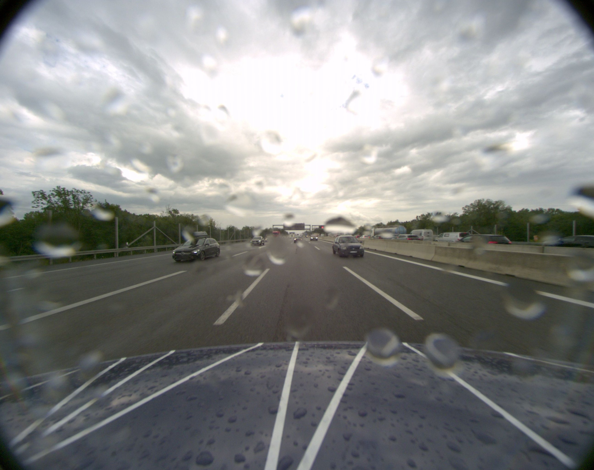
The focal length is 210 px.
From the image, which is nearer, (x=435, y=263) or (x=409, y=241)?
(x=435, y=263)

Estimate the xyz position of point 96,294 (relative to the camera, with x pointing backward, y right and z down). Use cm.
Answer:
(-647, -626, 178)

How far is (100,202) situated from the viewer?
191 ft

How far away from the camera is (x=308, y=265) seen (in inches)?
439

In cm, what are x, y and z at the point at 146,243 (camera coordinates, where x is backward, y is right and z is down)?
(-5950, -4331, 181)

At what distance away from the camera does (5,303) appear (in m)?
5.79

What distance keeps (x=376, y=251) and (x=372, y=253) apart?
7.55 ft

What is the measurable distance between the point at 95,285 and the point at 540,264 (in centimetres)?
1465

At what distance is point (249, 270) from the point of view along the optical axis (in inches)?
396

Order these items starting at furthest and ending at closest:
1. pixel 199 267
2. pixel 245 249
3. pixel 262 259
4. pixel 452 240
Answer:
pixel 452 240
pixel 245 249
pixel 262 259
pixel 199 267

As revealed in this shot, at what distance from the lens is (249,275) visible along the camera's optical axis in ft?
29.3

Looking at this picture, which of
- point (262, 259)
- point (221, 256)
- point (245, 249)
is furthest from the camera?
point (245, 249)

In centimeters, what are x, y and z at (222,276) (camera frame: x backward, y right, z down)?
(-876, -316, 164)

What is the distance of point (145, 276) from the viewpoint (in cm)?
928

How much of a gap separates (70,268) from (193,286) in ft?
39.7

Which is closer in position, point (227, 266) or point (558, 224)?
point (227, 266)

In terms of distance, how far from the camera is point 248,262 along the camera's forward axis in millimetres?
13016

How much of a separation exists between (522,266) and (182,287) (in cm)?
1097

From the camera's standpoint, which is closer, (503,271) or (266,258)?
(503,271)

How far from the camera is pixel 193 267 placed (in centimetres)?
1180

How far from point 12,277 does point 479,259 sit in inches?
832

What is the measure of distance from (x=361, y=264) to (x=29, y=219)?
77.2 feet

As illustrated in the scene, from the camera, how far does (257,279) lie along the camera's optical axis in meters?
8.07
